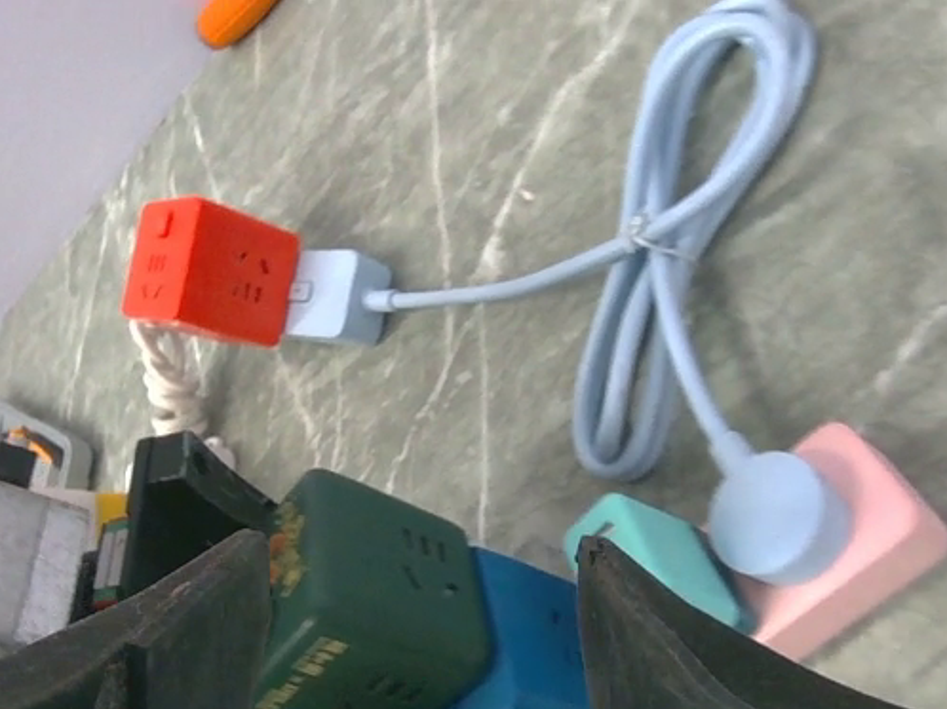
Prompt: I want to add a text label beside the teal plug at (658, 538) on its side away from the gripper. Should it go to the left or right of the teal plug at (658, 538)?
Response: right

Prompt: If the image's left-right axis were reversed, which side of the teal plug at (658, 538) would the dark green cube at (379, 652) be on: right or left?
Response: right

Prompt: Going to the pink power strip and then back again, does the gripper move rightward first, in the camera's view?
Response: yes

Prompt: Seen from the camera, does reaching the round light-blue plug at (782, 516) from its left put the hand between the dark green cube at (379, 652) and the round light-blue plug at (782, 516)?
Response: yes

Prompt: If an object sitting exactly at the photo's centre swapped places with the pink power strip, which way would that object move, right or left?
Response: right

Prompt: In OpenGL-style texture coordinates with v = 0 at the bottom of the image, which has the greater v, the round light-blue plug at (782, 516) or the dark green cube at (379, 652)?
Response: the round light-blue plug

